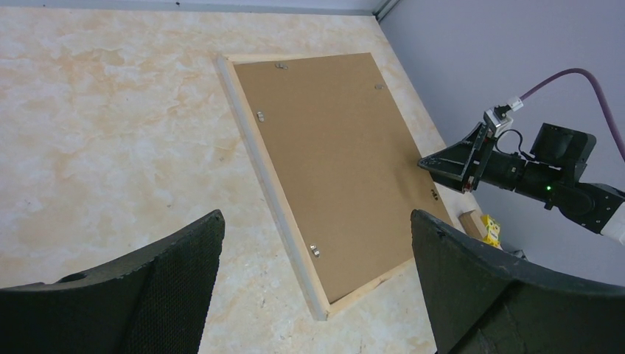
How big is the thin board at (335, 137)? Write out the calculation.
True span: about 42.8 cm
Edge pixels: (302, 59), (392, 267)
Apparent span = sqrt((392 - 302)^2 + (267 - 59)^2) = 227 px
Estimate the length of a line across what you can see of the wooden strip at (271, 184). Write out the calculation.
True span: about 44.1 cm
Edge pixels: (221, 56), (324, 319)
Apparent span = sqrt((324 - 221)^2 + (319 - 56)^2) = 282 px
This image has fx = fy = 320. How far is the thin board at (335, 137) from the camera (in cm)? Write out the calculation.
Depth = focal length * true span / apparent span = 320 * 42.8 / 227 = 60.3 cm
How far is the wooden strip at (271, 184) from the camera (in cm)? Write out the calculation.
Depth = focal length * true span / apparent span = 320 * 44.1 / 282 = 50.0 cm
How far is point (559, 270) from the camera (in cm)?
75.0
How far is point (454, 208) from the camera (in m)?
0.721
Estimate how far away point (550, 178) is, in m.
0.475
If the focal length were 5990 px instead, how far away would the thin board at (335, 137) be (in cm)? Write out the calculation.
Depth = focal length * true span / apparent span = 5990 * 42.8 / 227 = 1129.4 cm
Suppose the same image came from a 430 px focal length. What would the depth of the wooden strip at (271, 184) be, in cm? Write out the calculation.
Depth = focal length * true span / apparent span = 430 * 44.1 / 282 = 67.2 cm
